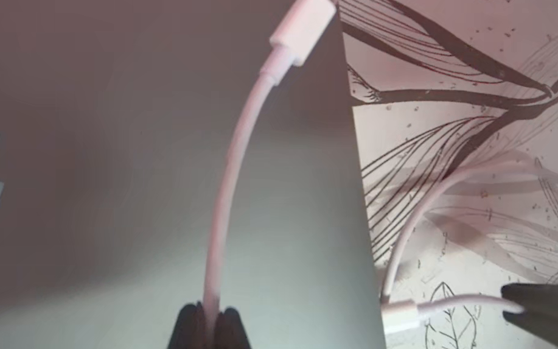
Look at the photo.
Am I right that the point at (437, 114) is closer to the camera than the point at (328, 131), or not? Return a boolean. false
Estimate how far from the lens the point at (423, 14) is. 21.6 cm
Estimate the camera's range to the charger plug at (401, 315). 19.9 cm
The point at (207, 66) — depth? 15.5 cm
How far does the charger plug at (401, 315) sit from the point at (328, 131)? 8.0 cm
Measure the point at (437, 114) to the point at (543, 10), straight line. 10.0 cm
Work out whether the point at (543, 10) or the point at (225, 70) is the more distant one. the point at (543, 10)
